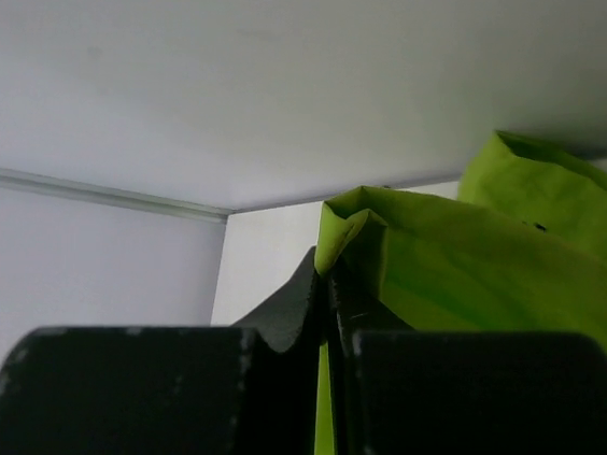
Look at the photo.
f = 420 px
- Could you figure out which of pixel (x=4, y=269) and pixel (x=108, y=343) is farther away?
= pixel (x=4, y=269)
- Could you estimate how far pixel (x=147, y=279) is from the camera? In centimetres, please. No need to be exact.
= 80
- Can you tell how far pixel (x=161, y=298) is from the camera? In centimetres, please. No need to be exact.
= 81
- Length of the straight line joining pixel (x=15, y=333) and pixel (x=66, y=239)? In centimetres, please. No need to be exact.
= 17
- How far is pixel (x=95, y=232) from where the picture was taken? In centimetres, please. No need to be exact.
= 76
